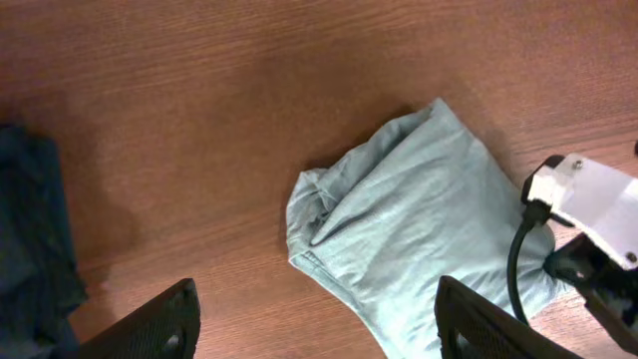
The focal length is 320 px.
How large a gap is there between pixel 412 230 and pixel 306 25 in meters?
0.213

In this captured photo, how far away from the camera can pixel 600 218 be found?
0.642 ft

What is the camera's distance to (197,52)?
29.9 centimetres

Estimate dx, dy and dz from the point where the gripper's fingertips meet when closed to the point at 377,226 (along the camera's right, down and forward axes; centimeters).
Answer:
(5.1, 0.8, 19.0)

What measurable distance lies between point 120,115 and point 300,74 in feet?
0.559

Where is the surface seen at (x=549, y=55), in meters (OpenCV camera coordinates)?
(0.222, -0.120, 0.309)

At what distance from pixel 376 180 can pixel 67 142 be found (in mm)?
283

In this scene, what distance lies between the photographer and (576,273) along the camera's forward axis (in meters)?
0.242

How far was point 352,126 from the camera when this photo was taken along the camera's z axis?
30.2 cm

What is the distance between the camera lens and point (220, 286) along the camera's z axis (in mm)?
295

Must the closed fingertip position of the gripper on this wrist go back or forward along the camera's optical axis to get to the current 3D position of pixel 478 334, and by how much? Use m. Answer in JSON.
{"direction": "back", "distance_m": 0.023}

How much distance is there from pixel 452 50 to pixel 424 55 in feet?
0.090

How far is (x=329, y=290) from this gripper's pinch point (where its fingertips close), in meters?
0.208

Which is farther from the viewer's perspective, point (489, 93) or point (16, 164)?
point (489, 93)

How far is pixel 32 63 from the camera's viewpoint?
0.964 ft

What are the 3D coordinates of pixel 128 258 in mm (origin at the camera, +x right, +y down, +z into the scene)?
(-175, 72, 293)

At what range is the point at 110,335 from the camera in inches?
2.46

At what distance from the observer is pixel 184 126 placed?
11.70 inches

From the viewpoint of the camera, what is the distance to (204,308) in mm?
294

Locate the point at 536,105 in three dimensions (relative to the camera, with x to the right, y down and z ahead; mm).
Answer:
(208, -72, 308)

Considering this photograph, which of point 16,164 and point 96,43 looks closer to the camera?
point 16,164

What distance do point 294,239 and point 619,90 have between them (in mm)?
343

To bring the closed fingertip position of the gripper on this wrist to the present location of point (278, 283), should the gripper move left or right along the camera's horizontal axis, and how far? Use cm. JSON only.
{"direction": "left", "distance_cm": 3.7}

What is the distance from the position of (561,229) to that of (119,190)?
417 mm
